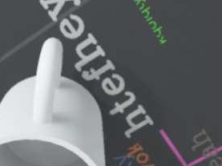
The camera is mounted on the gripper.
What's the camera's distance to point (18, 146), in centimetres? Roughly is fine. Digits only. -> 24
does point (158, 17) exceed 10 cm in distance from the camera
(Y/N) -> Y
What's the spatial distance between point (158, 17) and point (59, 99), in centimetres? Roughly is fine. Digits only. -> 8
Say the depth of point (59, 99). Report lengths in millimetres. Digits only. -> 195
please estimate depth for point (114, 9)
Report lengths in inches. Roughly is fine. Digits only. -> 8
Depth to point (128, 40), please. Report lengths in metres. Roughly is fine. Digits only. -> 0.22
